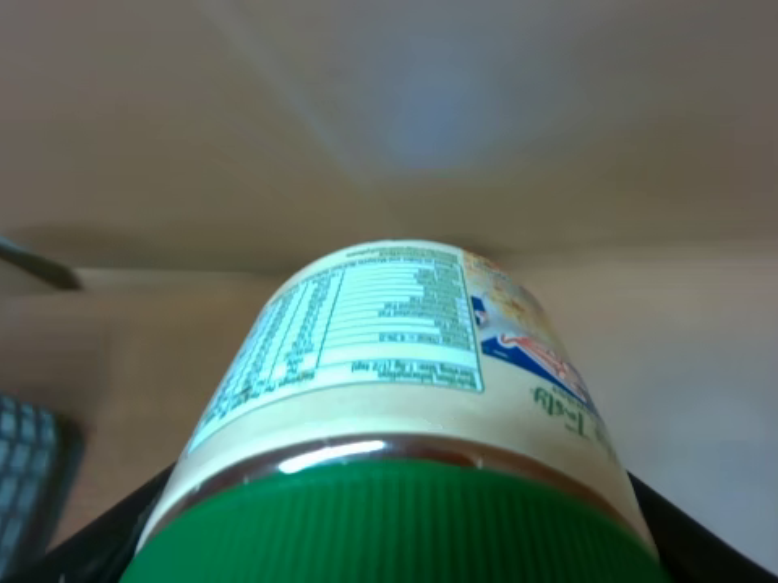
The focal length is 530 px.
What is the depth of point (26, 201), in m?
0.599
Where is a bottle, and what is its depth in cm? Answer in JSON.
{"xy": [399, 459], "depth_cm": 5.6}
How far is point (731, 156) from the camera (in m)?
0.313
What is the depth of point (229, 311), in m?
0.605
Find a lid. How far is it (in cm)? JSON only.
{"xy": [388, 520], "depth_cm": 4.9}
